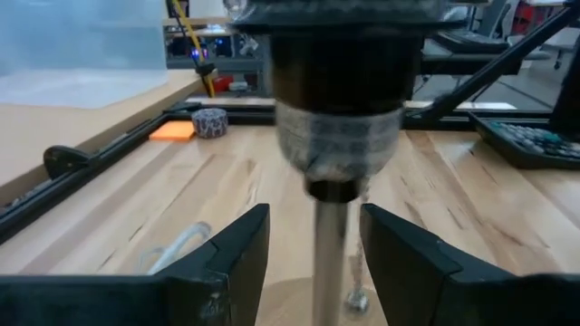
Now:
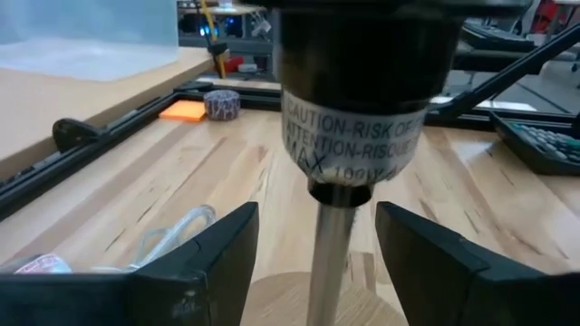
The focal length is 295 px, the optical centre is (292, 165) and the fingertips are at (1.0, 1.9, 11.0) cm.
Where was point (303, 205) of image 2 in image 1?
[291, 213]
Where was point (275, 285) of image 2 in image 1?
[281, 292]
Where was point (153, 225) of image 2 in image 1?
[145, 243]
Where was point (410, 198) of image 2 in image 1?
[396, 199]
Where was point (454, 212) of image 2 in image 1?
[438, 210]
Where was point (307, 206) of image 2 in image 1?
[295, 215]
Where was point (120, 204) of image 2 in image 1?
[112, 225]
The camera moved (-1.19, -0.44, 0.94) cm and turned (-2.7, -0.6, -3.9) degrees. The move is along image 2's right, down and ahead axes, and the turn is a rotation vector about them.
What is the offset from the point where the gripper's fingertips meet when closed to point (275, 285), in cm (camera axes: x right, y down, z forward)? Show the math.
Same point in image 1: (281, 292)
Lens distortion: too large to triangulate
Depth by eye ~ 22.6 cm
Right of the camera = (x - centre x) * depth / focal length = (275 - 292) * 22.6 / 295 = -1.3 cm
Down from the camera = (y - centre y) * depth / focal length = (285 - 165) * 22.6 / 295 = 9.2 cm
From the fingertips = (right, down, depth) - fingertips = (-1.3, 9.2, 22.6) - (1.0, 1.9, 11.0) = (-2.3, 7.3, 11.6) cm
Between the fingers? no
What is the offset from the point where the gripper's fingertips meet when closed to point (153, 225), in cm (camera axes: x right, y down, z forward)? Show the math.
Same point in image 1: (145, 243)
Lens distortion: small
With the camera's turn undone = (145, 243) rotated by (2.7, 0.6, 3.9) degrees = (146, 218)
Disparity in x = 146 - 153 = -7 px, too small to triangulate
Depth by eye ~ 27.7 cm
Right of the camera ~ -13.2 cm
Down from the camera ~ 5.7 cm
From the fingertips = (right, down, depth) - fingertips = (-13.2, 5.7, 27.7) - (1.0, 1.9, 11.0) = (-14.2, 3.8, 16.7) cm
Between the fingers? no
